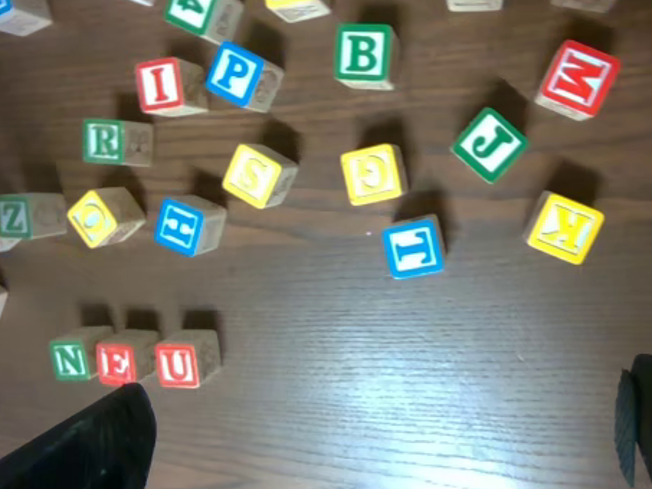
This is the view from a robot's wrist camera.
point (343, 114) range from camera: 11.5 inches.
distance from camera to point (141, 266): 14.1 inches.
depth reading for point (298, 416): 13.3 inches.
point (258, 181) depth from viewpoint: 11.3 inches.
